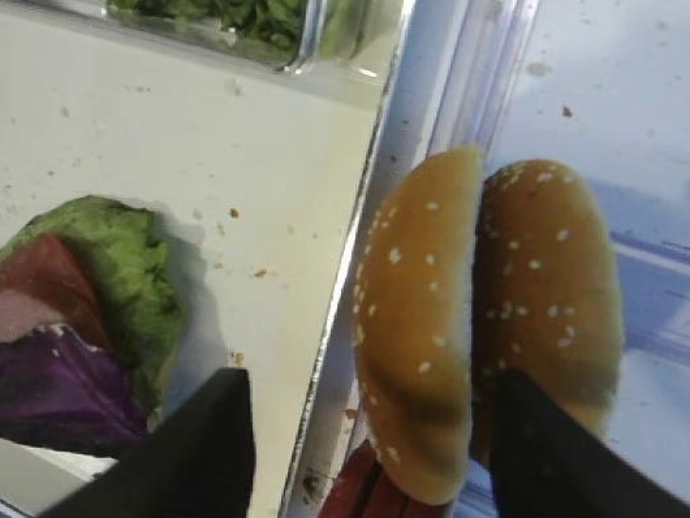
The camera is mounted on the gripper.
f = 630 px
Which is farther out, pixel (63, 482) or pixel (330, 233)?
Answer: Pixel (63, 482).
Report the depth value at pixel (477, 418).
Answer: 15 cm.
How much more distant from the viewpoint is pixel (123, 141) than pixel (275, 42)?
Answer: 6 cm.
How far away from the viewer does pixel (290, 388) sit?
Answer: 26 cm.
How far away from the viewer does pixel (98, 8) sit?
Answer: 26 cm.
need distance pixel (123, 141) to pixel (290, 388)
Answer: 12 cm.
